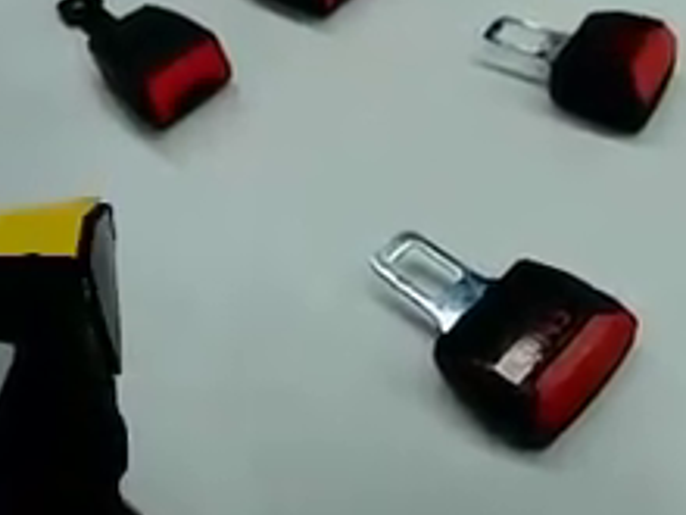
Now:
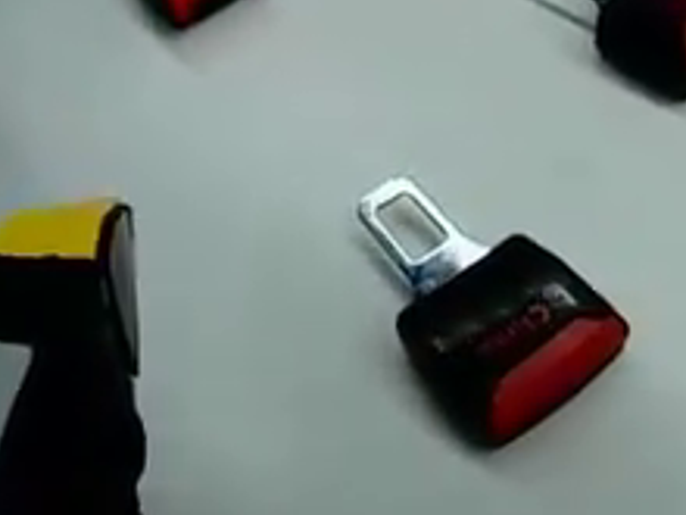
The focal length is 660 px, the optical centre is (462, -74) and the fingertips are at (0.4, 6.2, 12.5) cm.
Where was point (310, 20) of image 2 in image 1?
[283, 109]
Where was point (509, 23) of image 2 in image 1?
[468, 89]
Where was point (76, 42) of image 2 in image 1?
[56, 150]
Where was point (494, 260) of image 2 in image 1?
[507, 285]
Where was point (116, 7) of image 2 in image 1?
[93, 114]
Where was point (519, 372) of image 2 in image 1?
[553, 373]
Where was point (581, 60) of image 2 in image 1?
[539, 111]
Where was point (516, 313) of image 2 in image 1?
[542, 322]
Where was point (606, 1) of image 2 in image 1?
[554, 59]
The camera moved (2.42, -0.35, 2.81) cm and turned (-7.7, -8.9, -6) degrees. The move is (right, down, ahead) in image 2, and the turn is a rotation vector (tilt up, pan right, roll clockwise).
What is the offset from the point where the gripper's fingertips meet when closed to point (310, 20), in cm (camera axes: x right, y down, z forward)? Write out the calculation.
In image 1: (283, 109)
Lens distortion: too large to triangulate
Depth ≈ 28.1 cm
Right of the camera ≈ -6.6 cm
Down from the camera ≈ 4.1 cm
From the fingertips = (right, down, depth) - fingertips = (-6.6, 4.1, 28.1) - (0.4, 6.2, 12.5) = (-7.0, -2.1, 15.6) cm
Between the fingers? no
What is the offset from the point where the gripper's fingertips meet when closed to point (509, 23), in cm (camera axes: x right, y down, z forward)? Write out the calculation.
In image 1: (468, 89)
Lens distortion: small
With the camera's turn undone = (468, 89) rotated by (7.7, 8.9, 6) degrees = (558, 4)
Shift in x = 558 - 509 = 49 px
Pixels from centre = 558 - 462 = 96 px
Depth = (focal length * move right - pixels from centre * move ahead) / shift = (660 * 2.42 - 96 * 2.81) / 49 = (1597.2 - 269.76) / 49 = 1327.44 / 49 = 27.1 cm
Right of the camera = (x - centre x) * depth / focal length = (509 - 462) * 27.1 / 660 = 1.9 cm
Down from the camera = (y - centre y) * depth / focal length = (23 - (-74)) * 27.1 / 660 = 4.0 cm
From the fingertips = (right, down, depth) - fingertips = (1.9, 4.0, 27.1) - (0.4, 6.2, 12.5) = (1.5, -2.2, 14.6) cm
Between the fingers? no
